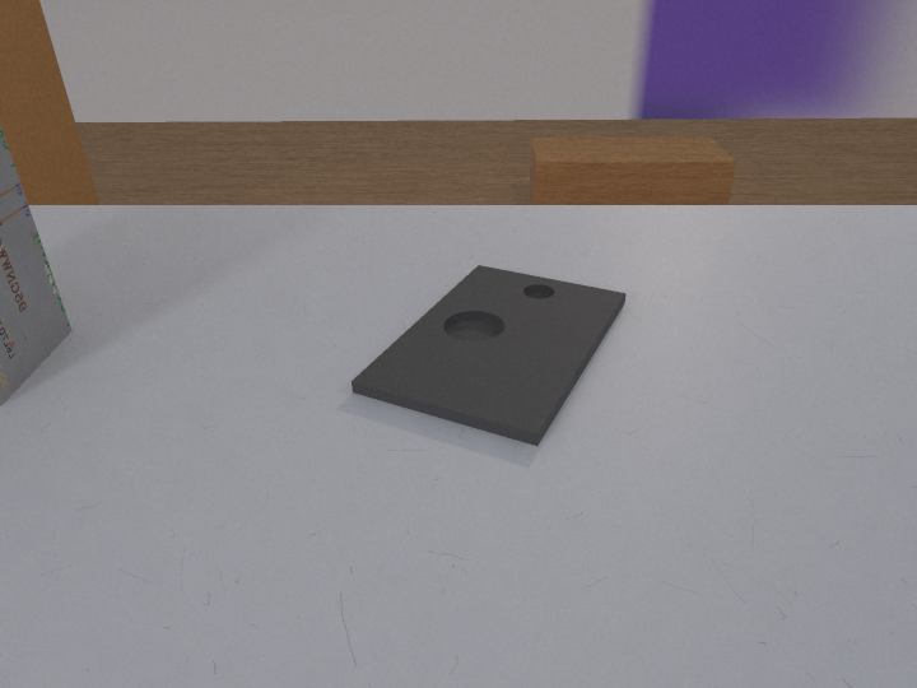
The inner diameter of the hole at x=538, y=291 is 0.021 m.
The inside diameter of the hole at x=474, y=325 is 0.038 m.
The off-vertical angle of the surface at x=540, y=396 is 90°.
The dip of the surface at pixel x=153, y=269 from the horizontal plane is 0°.
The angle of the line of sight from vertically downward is 59°.
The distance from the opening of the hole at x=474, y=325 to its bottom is 0.007 m.
